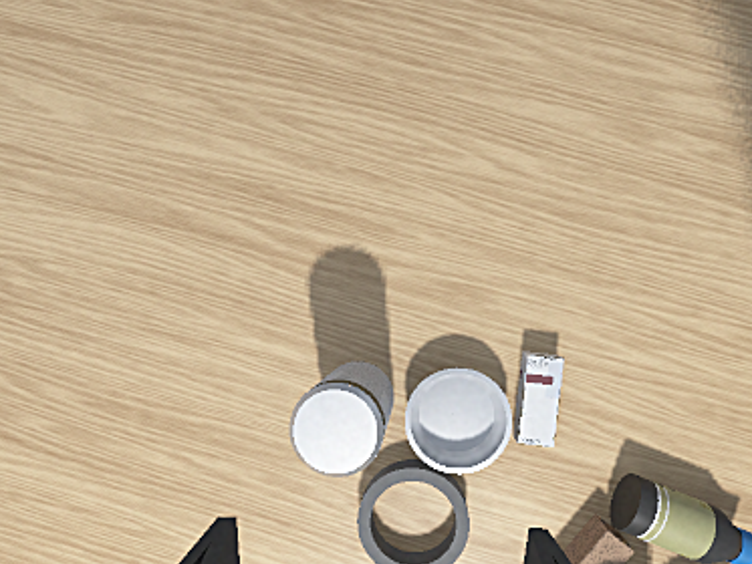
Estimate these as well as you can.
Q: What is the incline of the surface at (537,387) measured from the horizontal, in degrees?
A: 0 degrees.
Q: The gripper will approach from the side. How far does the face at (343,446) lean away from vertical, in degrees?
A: 90 degrees.
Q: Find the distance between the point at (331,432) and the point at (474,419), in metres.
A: 0.158 metres.
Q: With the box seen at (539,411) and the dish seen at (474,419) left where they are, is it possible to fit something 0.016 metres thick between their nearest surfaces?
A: No.
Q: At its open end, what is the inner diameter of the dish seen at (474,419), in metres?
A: 0.082 metres.
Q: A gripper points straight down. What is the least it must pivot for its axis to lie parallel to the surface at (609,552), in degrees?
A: 90 degrees.
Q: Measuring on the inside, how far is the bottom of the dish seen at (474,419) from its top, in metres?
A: 0.024 metres.
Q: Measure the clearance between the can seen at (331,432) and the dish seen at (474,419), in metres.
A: 0.012 metres.
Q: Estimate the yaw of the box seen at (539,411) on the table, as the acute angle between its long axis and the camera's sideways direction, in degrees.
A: 84 degrees.
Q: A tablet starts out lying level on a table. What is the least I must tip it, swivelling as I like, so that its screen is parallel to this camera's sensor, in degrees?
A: 6 degrees.
